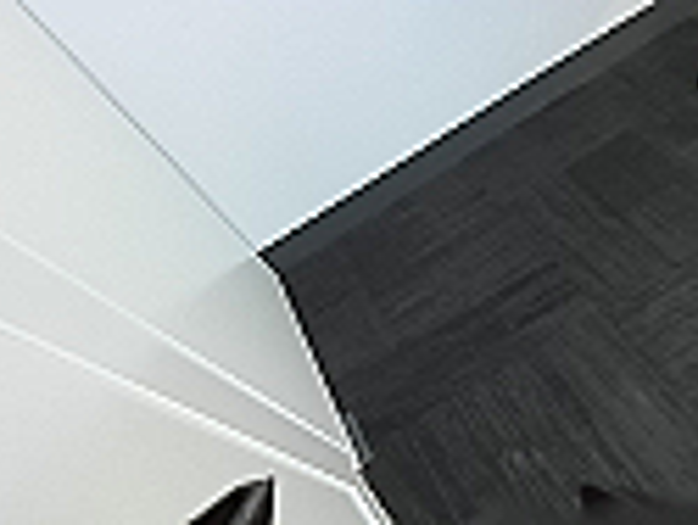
> Depth estimate for the white panel at <64, 349>, please.
0.386 metres
> How far from the camera would you say the surface at <276, 298> is?
1.133 metres
> In three-dimensional space, how far apart are the white panel at <64, 349> and the surface at <667, 220>?
1.064 metres
